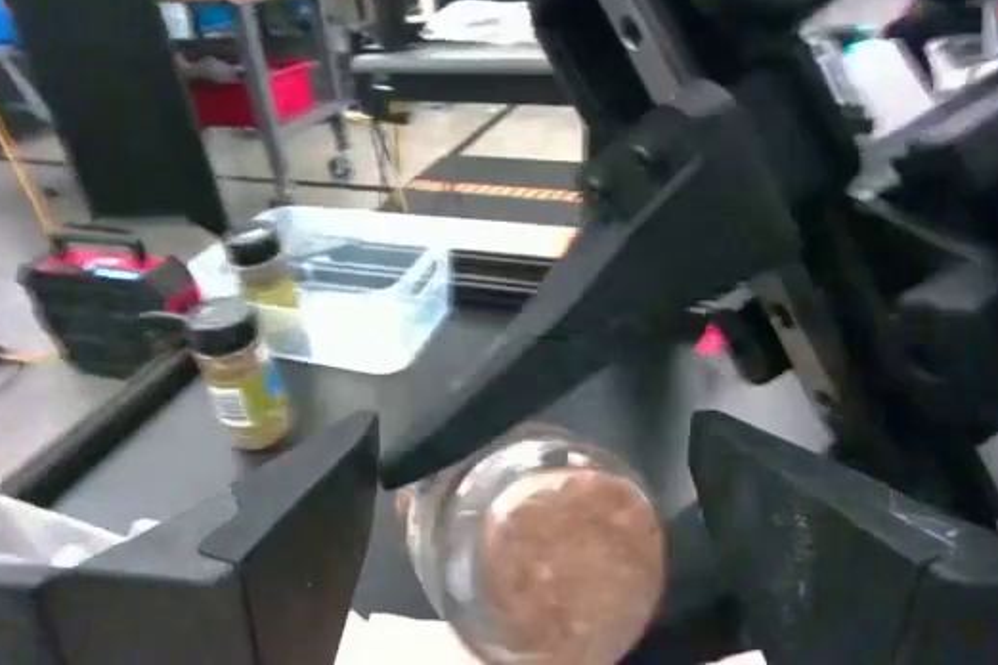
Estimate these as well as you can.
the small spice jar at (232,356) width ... 0.04 meters
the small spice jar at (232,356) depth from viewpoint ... 0.40 meters
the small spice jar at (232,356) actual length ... 0.11 meters
